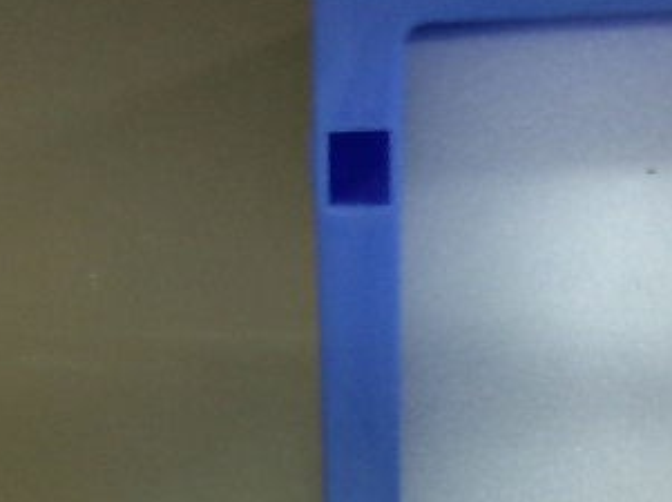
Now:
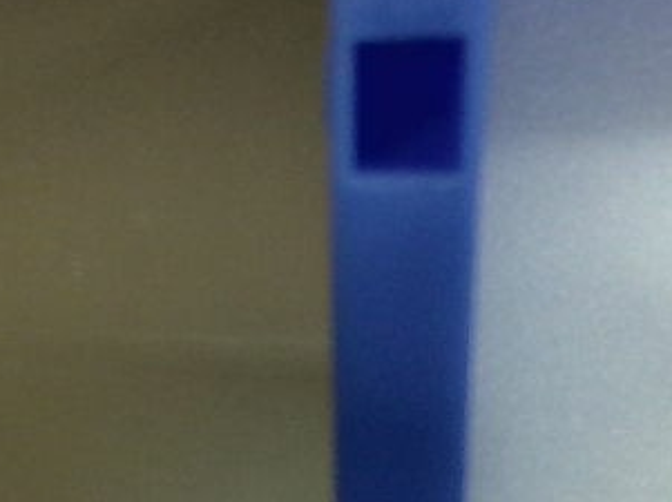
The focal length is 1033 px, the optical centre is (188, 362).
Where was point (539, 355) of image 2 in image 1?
[455, 341]
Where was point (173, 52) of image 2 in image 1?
[173, 111]
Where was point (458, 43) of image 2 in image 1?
[387, 133]
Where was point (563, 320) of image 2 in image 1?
[473, 313]
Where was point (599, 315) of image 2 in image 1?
[499, 309]
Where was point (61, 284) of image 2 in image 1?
[81, 293]
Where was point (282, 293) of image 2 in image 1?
[258, 297]
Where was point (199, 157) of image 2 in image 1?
[193, 191]
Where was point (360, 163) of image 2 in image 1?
[341, 191]
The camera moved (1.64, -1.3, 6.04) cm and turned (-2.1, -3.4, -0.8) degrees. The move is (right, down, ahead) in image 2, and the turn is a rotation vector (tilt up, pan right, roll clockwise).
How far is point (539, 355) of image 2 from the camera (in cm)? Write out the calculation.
Same point in image 1: (455, 341)
Lens distortion: small
With the camera's turn undone = (455, 341) rotated by (2.1, 3.4, 0.8) degrees = (522, 307)
Disparity in y = 307 − 355 = -48 px
Pixels from centre = 307 − 362 = -55 px
Depth = (focal length × move down − pixels from centre × move ahead) ÷ disparity = (1033 × (-1.3) − (-55) × 6.04) ÷ (-48) = (-1342.9 − (-332.2)) ÷ (-48) = -1010.7 ÷ (-48) = 21.1 cm
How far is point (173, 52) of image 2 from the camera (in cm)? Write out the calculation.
Same point in image 1: (173, 111)
Lens distortion: small
With the camera's turn undone = (173, 111) rotated by (2.1, 3.4, 0.8) degrees = (238, 70)
Disparity in x = 238 − 173 = 65 px
Pixels from centre = 238 − 188 = 50 px
Depth = (focal length × move right − pixels from centre × move ahead) ÷ disparity = (1033 × 1.64 − 50 × 6.04) ÷ 65 = (1694.12 − 302) ÷ 65 = 1392.12 ÷ 65 = 21.4 cm
